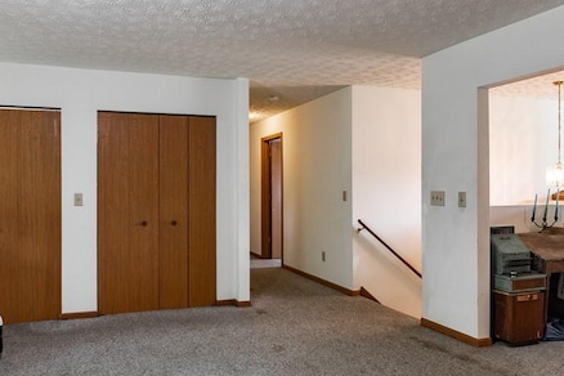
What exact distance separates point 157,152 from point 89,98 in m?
0.81

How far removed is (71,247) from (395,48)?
339 centimetres

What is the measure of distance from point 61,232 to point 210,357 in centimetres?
195

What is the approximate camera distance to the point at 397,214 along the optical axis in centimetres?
552

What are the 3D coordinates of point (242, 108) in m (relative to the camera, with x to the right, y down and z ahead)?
(-0.41, -0.82, 4.67)

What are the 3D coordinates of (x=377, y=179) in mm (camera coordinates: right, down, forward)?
(1112, -98, 5383)

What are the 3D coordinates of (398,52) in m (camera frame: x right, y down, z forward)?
(0.97, -1.14, 3.88)

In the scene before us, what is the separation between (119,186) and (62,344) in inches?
60.0

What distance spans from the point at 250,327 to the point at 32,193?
7.62 ft

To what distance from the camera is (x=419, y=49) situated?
3.82 m

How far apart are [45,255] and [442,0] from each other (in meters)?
3.82

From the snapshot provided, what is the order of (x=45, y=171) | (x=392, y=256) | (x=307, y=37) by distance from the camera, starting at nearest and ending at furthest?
1. (x=307, y=37)
2. (x=45, y=171)
3. (x=392, y=256)

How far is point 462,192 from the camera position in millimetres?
3720

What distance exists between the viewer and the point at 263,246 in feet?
25.8

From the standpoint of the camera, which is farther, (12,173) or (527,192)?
(527,192)

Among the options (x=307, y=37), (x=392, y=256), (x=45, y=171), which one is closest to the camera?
(x=307, y=37)

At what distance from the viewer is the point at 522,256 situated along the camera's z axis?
3.75 meters

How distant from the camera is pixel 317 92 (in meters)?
5.45

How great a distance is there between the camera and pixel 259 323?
13.4 feet

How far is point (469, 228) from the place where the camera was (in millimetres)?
3684

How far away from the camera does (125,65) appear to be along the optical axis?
4.06m

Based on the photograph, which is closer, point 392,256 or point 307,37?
point 307,37

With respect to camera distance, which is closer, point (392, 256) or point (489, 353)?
point (489, 353)
